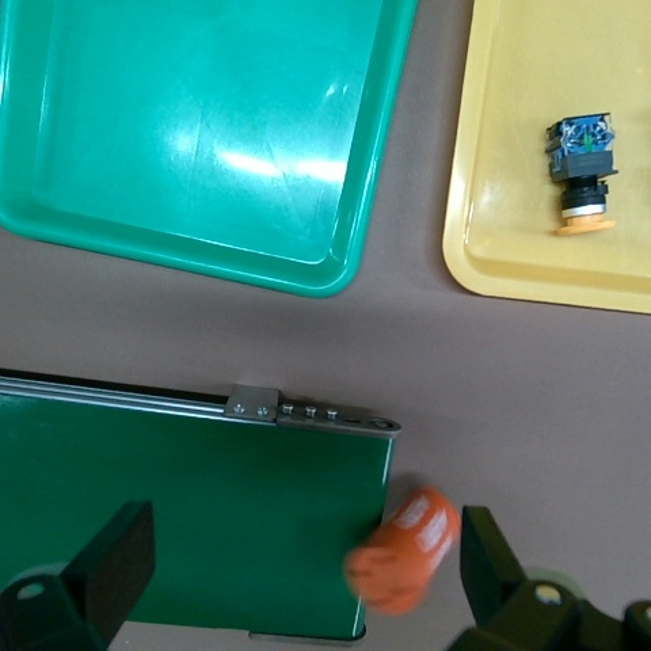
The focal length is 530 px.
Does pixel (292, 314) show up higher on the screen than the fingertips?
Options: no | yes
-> yes
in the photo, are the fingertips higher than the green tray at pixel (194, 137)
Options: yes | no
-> no
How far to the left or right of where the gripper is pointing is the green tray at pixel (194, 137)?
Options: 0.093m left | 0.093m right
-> 0.093m left
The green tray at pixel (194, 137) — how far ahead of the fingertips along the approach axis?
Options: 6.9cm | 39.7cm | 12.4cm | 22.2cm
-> 22.2cm
